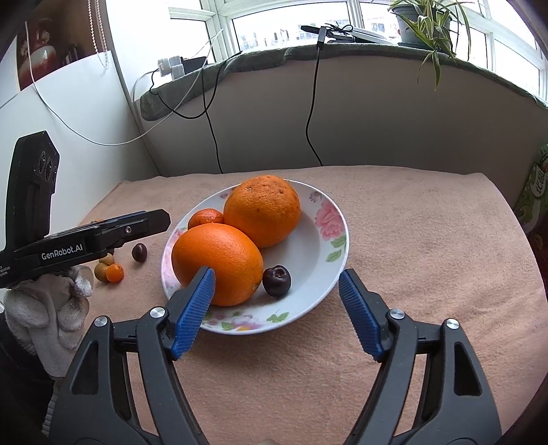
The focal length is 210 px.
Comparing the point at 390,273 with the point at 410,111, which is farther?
the point at 410,111

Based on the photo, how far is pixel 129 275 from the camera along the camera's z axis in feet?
0.711

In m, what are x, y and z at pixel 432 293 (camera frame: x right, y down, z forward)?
(0.134, 0.066, 0.134)

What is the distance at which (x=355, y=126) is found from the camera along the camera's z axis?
0.366 m

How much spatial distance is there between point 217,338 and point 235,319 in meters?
0.032

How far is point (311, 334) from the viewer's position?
139 millimetres

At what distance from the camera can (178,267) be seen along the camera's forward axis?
0.145 meters

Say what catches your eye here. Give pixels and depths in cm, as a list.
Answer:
- white floral plate [325,253]: 17.0 cm
- dark plum [277,280]: 15.3 cm
- mandarin [205,217]: 19.3 cm
- small orange fruit [114,272]: 20.5 cm
- pink cloth [428,239]: 17.5 cm

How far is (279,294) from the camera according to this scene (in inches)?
6.11

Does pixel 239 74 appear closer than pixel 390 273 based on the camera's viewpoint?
No

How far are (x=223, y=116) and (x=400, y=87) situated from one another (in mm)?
371

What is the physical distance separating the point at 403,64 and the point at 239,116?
1.161 ft

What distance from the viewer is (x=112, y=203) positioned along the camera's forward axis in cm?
38.2

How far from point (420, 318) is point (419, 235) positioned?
92 millimetres

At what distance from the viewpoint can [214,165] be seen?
510 millimetres

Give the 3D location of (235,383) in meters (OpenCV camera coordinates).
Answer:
(-0.029, 0.122, 0.116)

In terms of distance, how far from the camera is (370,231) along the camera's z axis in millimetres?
202

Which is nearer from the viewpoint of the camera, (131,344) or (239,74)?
(131,344)
